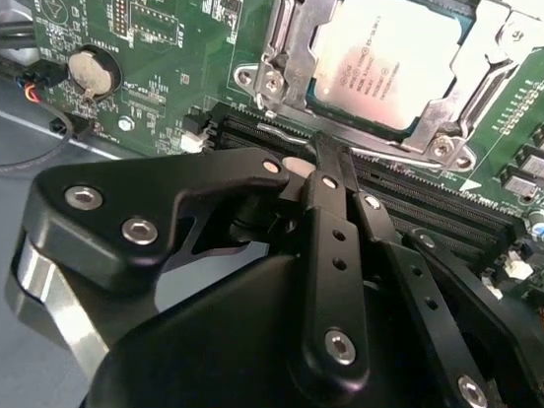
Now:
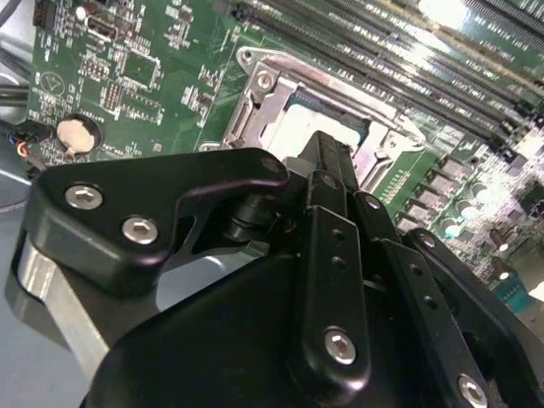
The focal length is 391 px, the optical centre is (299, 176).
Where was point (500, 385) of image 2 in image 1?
on the gripper
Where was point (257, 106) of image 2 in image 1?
[301, 0]
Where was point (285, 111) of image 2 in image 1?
[341, 1]
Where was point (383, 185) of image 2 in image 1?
[499, 108]
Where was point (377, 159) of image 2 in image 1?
[490, 65]
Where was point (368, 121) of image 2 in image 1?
[474, 1]
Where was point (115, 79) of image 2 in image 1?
out of view
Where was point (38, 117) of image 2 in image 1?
[51, 55]
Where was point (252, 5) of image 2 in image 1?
out of view
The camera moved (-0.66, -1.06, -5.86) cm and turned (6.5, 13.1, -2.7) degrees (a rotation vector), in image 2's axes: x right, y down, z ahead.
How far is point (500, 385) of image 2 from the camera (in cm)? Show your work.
Same point in image 1: it moves with the camera, so can't triangulate
Estimated depth ≈ 8.6 cm
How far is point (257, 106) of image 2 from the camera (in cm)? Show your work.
Same point in image 1: (301, 0)
Lens distortion: small
Without the rotation = (301, 0) rotated by (-6.5, -13.1, 2.7) degrees = (219, 46)
Disparity in y = 46 − 106 = -60 px
Pixels from centre = 46 − 176 = -130 px
Depth = (focal length × move down − pixels from centre × move ahead) ÷ disparity = (391 × (-1.06) − (-130) × (-5.86)) ÷ (-60) = (-414.46 − 761.8) ÷ (-60) = -1176.26 ÷ (-60) = 19.6 cm
